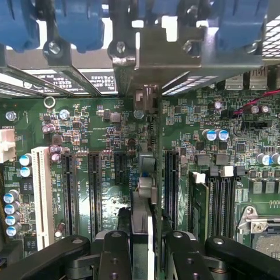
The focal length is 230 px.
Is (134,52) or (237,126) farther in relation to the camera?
(237,126)

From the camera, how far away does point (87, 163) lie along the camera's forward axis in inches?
7.20

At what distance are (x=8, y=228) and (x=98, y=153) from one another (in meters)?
0.092

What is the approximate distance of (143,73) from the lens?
8.1 centimetres

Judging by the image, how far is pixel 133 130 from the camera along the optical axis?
0.183 meters

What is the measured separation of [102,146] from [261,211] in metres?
0.145

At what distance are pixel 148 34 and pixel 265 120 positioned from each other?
15.5 centimetres

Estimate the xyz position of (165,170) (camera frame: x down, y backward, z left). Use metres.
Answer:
(0.025, -0.186, -0.020)

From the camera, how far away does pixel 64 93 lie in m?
0.167

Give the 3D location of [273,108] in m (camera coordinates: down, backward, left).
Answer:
(-0.025, -0.190, -0.107)

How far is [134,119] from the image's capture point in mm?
183

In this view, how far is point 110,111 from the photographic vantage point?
0.593 feet

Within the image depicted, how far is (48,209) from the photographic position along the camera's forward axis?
6.87 inches

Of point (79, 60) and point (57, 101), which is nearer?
point (79, 60)

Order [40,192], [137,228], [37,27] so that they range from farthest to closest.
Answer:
1. [40,192]
2. [137,228]
3. [37,27]

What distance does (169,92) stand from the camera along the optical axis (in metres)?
0.145

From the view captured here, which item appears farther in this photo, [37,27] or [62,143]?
[62,143]

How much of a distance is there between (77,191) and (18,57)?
132 mm

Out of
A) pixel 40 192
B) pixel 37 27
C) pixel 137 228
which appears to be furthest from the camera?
pixel 40 192

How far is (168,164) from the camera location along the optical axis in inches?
7.16

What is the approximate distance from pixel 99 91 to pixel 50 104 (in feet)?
0.151

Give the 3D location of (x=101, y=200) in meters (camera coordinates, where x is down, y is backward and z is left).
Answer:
(0.050, -0.186, 0.031)

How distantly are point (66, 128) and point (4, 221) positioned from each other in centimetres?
9.1
